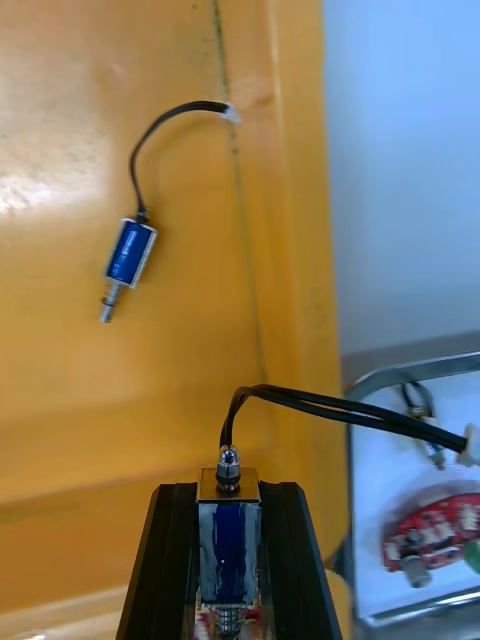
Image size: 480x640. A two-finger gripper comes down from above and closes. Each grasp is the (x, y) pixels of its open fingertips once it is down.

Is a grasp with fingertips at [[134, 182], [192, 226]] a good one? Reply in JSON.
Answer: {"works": false, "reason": "misses"}

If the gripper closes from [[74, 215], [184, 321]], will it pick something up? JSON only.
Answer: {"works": false, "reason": "blocked"}

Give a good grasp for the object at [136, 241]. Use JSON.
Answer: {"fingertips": [[87, 250], [162, 281]]}

